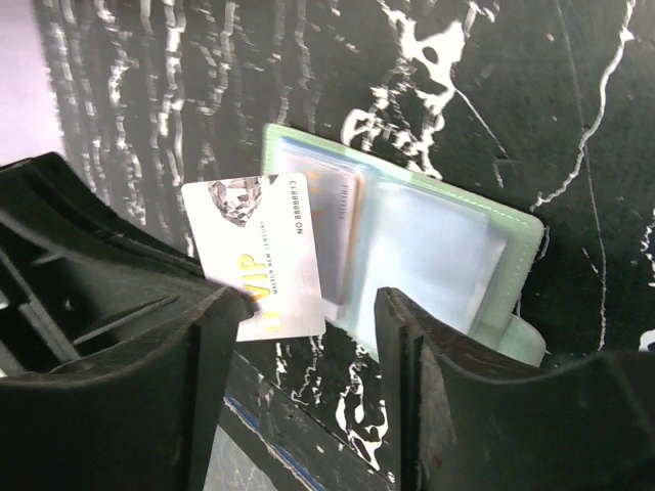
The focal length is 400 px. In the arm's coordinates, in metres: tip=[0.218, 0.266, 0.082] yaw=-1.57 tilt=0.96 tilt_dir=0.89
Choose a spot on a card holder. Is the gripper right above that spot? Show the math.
Card holder: pixel (426, 237)
Spot straight below the gripper: (397, 259)
Error right in the picture ≈ 0.014 m
Error up in the picture ≈ 0.014 m
Picture right, in the arm's axes = (cos(yaw), sin(yaw)) = (cos(-1.57), sin(-1.57)) = (0.001, -1.000)
Picture up, in the arm's axes = (-sin(yaw), cos(yaw)) = (1.000, 0.001)
Move = error right × picture right + error up × picture up = 0.014 × (0.001, -1.000) + 0.014 × (1.000, 0.001) = (0.014, -0.014) m
New position = tip + move = (0.218, 0.266) + (0.014, -0.014) = (0.232, 0.252) m
Distance to move = √(0.014² + (-0.014)²) = 0.01980 m
Lined up (within 0.02 m)? 0.01980 < 0.02, so yes
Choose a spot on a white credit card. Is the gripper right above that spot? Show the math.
White credit card: pixel (251, 222)
Spot straight below the gripper: (397, 259)
Error right in the picture ≈ -0.044 m
Error up in the picture ≈ 0.017 m
Picture right, in the arm's axes = (cos(yaw), sin(yaw)) = (cos(-1.57), sin(-1.57)) = (0.001, -1.000)
Picture up, in the arm's axes = (-sin(yaw), cos(yaw)) = (1.000, 0.001)
Move = error right × picture right + error up × picture up = -0.044 × (0.001, -1.000) + 0.017 × (1.000, 0.001) = (0.017, 0.044) m
New position = tip + move = (0.218, 0.266) + (0.017, 0.044) = (0.235, 0.310) m
Distance to move = √(0.017² + 0.044²) = 0.047 m
Lined up (within 0.02 m)? 0.047 ≥ 0.02, so no
